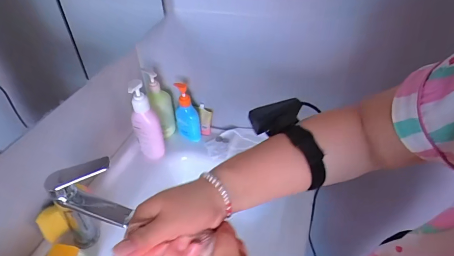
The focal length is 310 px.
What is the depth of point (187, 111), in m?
0.823
